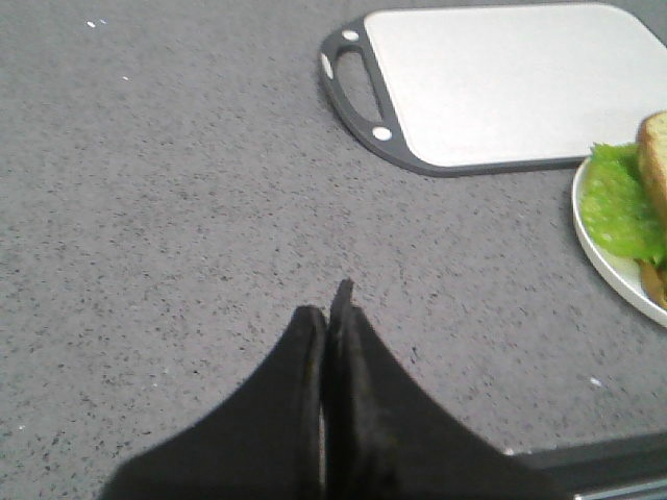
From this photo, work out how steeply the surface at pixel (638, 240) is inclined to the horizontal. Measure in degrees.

29 degrees.

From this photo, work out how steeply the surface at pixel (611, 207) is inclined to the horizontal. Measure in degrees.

27 degrees.

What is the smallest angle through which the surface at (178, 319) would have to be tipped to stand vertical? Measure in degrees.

90 degrees.

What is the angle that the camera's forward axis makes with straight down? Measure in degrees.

38 degrees.

